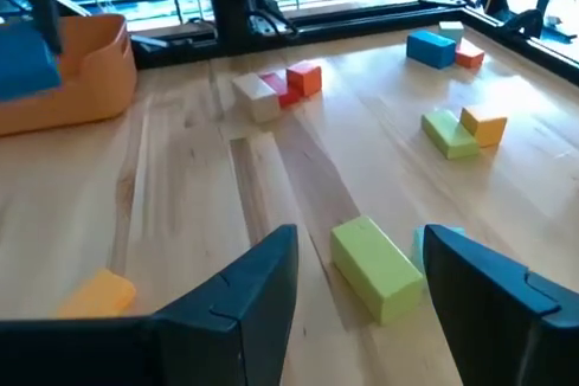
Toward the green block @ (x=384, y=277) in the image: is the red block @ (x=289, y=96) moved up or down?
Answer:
down
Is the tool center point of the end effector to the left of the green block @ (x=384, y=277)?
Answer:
yep
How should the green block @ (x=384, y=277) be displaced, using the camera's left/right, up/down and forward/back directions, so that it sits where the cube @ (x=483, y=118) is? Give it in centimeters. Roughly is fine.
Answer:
right: 11; up: 11; forward: 13
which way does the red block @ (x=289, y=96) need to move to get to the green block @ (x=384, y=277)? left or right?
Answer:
right
